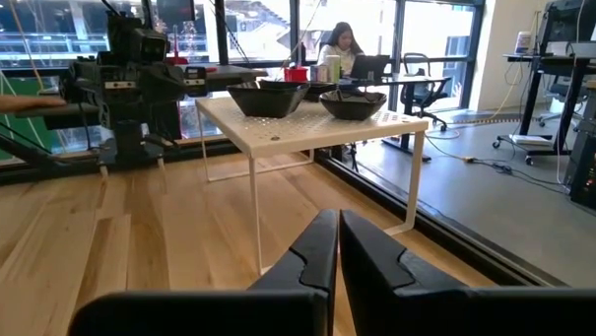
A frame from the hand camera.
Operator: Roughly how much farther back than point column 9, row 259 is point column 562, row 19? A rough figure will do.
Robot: approx. 7ft
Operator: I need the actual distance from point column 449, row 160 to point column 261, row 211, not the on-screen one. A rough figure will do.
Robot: approx. 10ft
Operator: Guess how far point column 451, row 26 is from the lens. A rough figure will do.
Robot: approx. 13ft
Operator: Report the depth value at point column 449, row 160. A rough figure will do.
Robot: approx. 10ft
